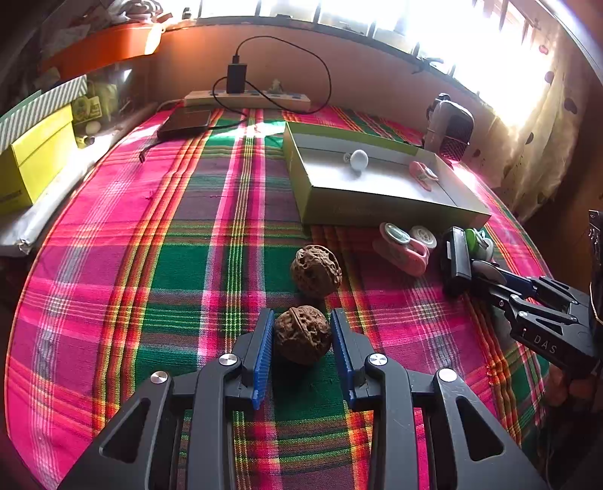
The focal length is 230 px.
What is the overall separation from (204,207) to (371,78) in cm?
56.0

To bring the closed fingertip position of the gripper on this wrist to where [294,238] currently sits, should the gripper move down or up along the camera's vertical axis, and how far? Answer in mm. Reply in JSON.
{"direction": "up", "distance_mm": 48}

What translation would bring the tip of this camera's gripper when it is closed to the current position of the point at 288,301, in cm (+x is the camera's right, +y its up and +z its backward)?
(-0.7, 0.7, -0.9)

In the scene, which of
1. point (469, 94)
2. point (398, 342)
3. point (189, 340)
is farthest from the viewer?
point (469, 94)

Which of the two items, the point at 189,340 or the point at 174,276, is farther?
the point at 174,276

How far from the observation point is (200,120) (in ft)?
0.915

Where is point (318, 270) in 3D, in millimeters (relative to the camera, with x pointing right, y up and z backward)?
(9, -8, -129)

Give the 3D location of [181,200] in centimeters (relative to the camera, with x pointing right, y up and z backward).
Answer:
(-10.5, 4.8, -18.0)

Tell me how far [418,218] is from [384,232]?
5.9cm

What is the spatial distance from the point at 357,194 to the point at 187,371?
6.33 inches

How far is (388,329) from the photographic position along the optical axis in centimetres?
13.8

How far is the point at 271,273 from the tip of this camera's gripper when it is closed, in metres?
0.036

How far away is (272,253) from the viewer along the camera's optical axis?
6.34 inches

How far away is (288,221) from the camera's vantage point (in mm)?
184

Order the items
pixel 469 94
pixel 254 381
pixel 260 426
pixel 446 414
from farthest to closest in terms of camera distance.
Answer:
1. pixel 469 94
2. pixel 260 426
3. pixel 254 381
4. pixel 446 414

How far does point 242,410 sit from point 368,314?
102mm

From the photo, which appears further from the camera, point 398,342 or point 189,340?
point 398,342

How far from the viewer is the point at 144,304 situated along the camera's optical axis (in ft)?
0.385

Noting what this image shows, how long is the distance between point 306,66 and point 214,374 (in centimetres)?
61.1

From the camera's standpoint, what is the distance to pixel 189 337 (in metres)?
0.113

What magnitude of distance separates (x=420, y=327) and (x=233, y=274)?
13.3 centimetres

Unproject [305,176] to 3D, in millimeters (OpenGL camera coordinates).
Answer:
(3, 61, -171)

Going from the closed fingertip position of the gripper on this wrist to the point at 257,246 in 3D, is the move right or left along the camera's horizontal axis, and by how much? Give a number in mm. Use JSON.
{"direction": "left", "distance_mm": 31}

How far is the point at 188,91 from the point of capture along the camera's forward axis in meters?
0.414

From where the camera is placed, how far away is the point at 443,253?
181mm

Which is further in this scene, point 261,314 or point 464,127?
point 464,127

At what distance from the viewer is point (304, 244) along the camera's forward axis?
0.564ft
